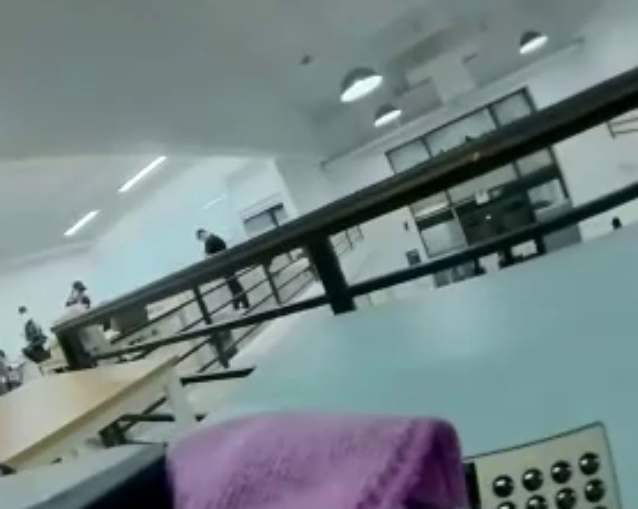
Which one's further back, the spot at pixel (137, 388) or the spot at pixel (8, 65)?
the spot at pixel (8, 65)

Which lies at a shorter distance from the camera: the spot at pixel (464, 61) or the spot at pixel (473, 454)?
the spot at pixel (473, 454)

What is the Euclidean distance between the spot at pixel (319, 217) and the spot at pixel (65, 72), in metres? Round it.
about 2.3 m

The spot at pixel (10, 107) or the spot at pixel (65, 72): which one is farther away from the camera?
the spot at pixel (65, 72)

Depth reading at the spot at pixel (319, 217), in metres? Round it.
about 0.9 m

